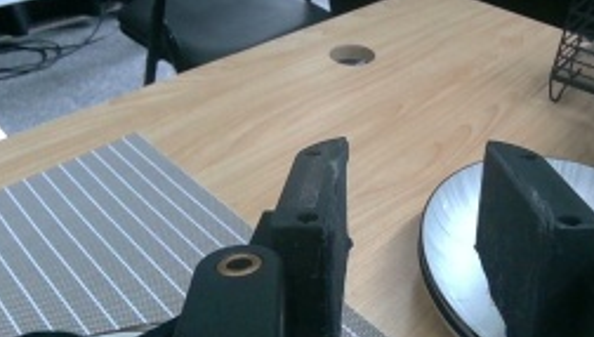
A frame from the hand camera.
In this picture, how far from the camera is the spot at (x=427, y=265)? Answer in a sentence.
It's roughly 267 mm from the lens.
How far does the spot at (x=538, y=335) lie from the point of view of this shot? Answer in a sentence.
It's about 75 mm away.
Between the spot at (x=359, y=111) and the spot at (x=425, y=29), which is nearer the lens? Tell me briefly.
Closer: the spot at (x=359, y=111)
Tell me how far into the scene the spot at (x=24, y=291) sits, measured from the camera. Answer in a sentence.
I'd say 323 mm.
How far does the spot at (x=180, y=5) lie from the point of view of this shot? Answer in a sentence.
Its depth is about 1162 mm.
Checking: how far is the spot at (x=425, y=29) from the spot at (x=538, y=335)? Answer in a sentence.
It comes to 576 mm.
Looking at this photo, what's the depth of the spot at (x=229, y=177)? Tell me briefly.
Close to 398 mm.
